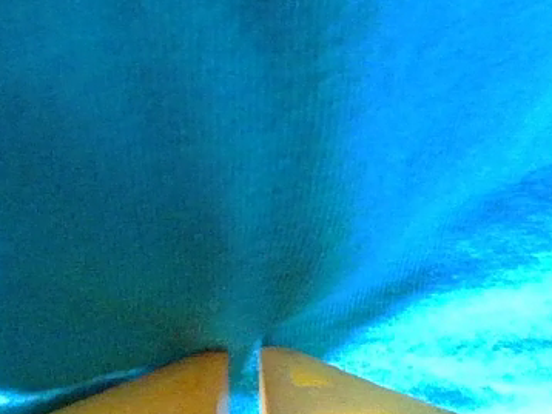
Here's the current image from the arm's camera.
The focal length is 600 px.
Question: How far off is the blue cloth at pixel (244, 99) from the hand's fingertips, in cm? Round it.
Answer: I estimate 5 cm.

